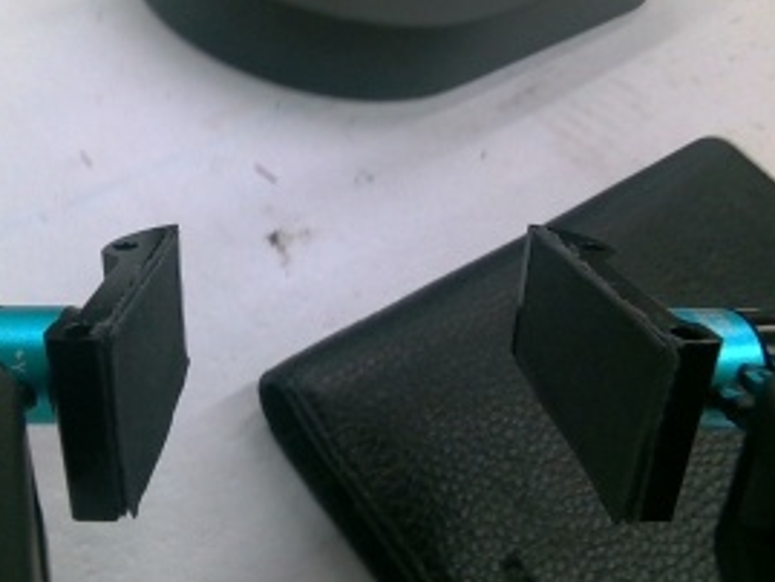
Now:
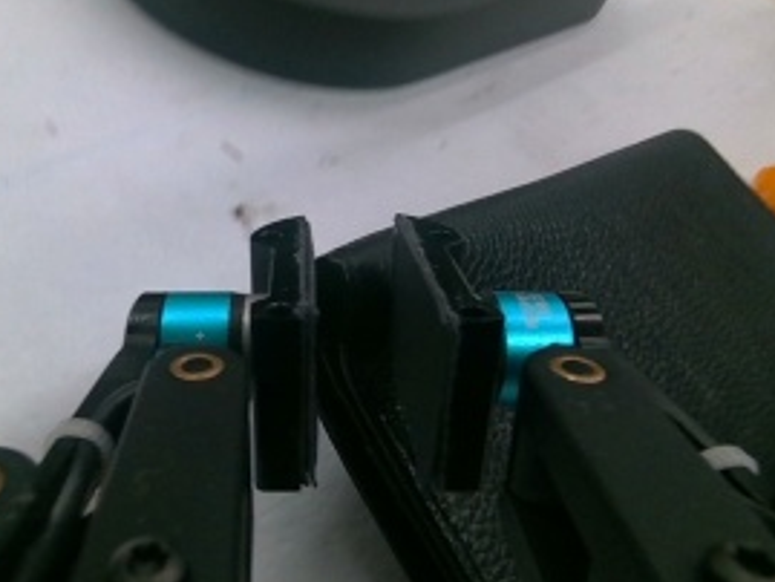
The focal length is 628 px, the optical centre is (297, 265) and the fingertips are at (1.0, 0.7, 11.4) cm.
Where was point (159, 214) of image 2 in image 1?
[194, 245]
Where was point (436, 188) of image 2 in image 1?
[477, 203]
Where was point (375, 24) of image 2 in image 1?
[410, 32]
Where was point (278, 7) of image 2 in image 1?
[307, 24]
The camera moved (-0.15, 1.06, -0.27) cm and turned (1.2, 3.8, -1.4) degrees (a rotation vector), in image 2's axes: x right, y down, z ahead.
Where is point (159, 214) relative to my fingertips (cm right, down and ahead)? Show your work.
Same point in image 1: (194, 245)
Lens distortion: small
Corrected for the turn = (194, 245) rotated by (-1.2, -3.8, 1.4) degrees = (151, 255)
Disparity in y = 255 - 214 = 41 px
Pixels from centre = 255 - 265 = -10 px
Depth = (focal length * move down - pixels from centre * move ahead) / disparity = (628 * 1.06 - (-10) * (-0.27)) / 41 = (665.68 - 2.7) / 41 = 662.98 / 41 = 16.2 cm
Right of the camera = (x - centre x) * depth / focal length = (159 - 297) * 16.2 / 628 = -3.6 cm
Down from the camera = (y - centre y) * depth / focal length = (214 - 265) * 16.2 / 628 = -1.3 cm
Offset = (right, down, depth) - fingertips = (-3.6, -1.3, 16.2) - (1.0, 0.7, 11.4) = (-4.6, -2.0, 4.8) cm
If I closed now, would that point be between the fingertips? no
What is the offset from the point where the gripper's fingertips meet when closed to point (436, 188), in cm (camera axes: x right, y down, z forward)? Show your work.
Same point in image 1: (477, 203)
Lens distortion: small
Corrected for the turn = (477, 203) rotated by (-1.2, -3.8, 1.4) degrees = (434, 221)
Disparity in y = 221 - 188 = 33 px
Pixels from centre = 221 - 265 = -44 px
Depth = (focal length * move down - pixels from centre * move ahead) / disparity = (628 * 1.06 - (-44) * (-0.27)) / 33 = (665.68 - 11.88) / 33 = 653.8 / 33 = 19.8 cm
Right of the camera = (x - centre x) * depth / focal length = (436 - 297) * 19.8 / 628 = 4.4 cm
Down from the camera = (y - centre y) * depth / focal length = (188 - 265) * 19.8 / 628 = -2.4 cm
Offset = (right, down, depth) - fingertips = (4.4, -2.4, 19.8) - (1.0, 0.7, 11.4) = (3.4, -3.1, 8.4) cm
If I closed now, would that point be between the fingertips? no
